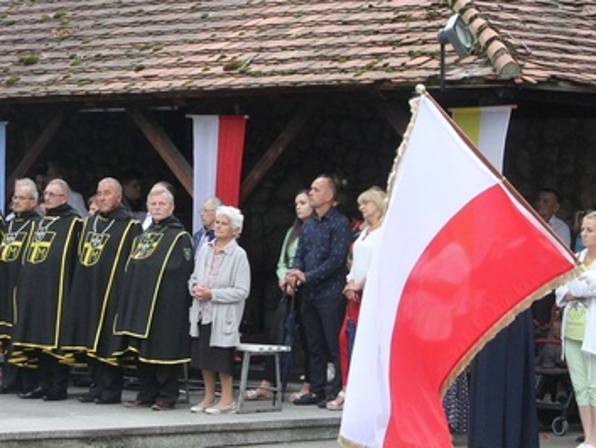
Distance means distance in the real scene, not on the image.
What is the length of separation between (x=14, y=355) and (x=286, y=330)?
2264 mm

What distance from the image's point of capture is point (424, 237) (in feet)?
29.9

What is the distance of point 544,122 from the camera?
18635 mm

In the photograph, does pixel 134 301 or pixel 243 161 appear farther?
pixel 243 161

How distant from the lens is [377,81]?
15209 mm

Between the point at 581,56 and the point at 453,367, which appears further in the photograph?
the point at 581,56

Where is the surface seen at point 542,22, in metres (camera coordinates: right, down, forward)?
(2.08, -1.71, 16.39)

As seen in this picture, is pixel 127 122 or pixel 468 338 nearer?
pixel 468 338

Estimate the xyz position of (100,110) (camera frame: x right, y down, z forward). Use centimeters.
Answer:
(-193, -111, 1874)

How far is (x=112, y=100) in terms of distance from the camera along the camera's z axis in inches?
670

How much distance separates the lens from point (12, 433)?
12.9 metres

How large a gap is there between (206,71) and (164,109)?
1.10m

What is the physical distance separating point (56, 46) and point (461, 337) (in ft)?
33.0

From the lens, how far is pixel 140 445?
1362 centimetres

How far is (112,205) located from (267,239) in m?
3.20

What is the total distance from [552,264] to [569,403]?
20.2 feet

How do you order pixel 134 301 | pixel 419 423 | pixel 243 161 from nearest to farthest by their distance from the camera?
1. pixel 419 423
2. pixel 134 301
3. pixel 243 161

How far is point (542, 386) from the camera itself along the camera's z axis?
15655mm

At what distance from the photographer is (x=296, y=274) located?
15.2 m

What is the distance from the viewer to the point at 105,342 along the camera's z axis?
1531 centimetres

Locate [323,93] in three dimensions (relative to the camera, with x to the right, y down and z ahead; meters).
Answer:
(0.21, -1.09, 16.10)

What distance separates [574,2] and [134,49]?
13.2 feet

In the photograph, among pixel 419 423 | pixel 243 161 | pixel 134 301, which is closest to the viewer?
pixel 419 423
